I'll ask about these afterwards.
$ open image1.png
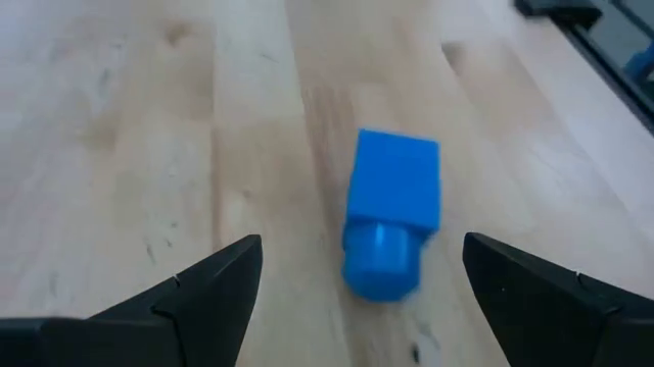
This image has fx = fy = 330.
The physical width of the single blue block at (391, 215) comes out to 3.2cm.
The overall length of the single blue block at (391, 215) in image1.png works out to 6.4cm.
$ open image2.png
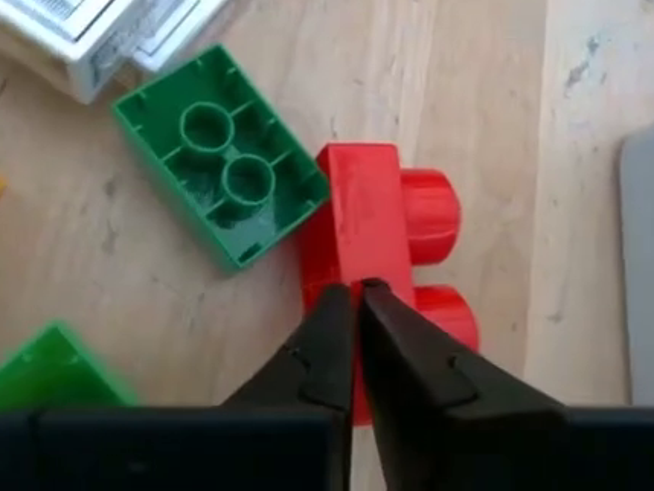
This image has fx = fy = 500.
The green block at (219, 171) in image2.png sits 9.9cm from the camera.
